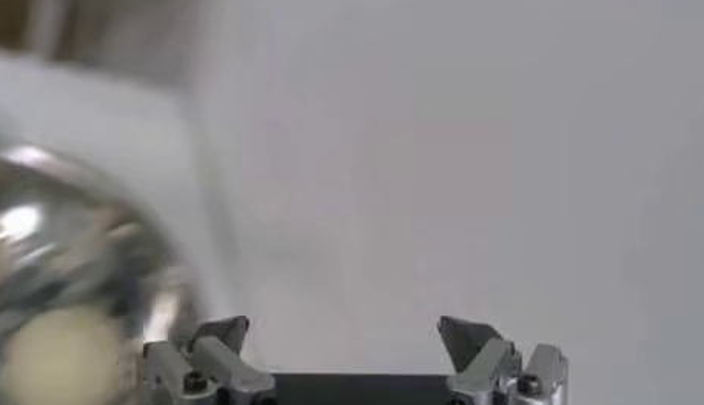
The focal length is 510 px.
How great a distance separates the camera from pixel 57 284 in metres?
0.376

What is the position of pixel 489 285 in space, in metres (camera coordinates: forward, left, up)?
(0.356, -0.095, -0.058)

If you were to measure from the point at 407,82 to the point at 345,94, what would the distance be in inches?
3.65

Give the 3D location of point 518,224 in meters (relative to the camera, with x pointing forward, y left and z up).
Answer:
(0.339, -0.109, -0.014)

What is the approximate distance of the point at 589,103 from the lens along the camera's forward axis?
0.312 meters

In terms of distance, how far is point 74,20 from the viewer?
54.02 inches

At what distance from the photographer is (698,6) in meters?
0.272

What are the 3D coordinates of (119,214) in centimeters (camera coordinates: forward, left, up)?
(36.3, 17.3, -0.9)

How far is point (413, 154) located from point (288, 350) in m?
0.264

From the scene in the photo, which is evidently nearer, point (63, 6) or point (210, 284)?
point (210, 284)

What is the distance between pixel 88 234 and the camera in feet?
1.265

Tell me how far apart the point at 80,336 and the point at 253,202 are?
1.114 feet

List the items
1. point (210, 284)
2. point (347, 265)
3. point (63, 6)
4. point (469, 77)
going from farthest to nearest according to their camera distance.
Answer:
point (63, 6), point (210, 284), point (347, 265), point (469, 77)

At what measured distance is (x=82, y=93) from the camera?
0.729 meters

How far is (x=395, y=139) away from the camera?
17.77 inches

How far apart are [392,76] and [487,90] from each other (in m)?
0.116

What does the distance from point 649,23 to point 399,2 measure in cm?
23.0

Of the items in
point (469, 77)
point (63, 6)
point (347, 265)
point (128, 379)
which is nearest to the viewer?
point (128, 379)

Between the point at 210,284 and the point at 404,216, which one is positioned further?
the point at 210,284

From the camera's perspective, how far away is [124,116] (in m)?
0.747

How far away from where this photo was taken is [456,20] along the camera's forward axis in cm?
40.9

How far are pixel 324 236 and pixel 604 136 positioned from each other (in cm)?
29.4

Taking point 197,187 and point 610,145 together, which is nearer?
point 610,145
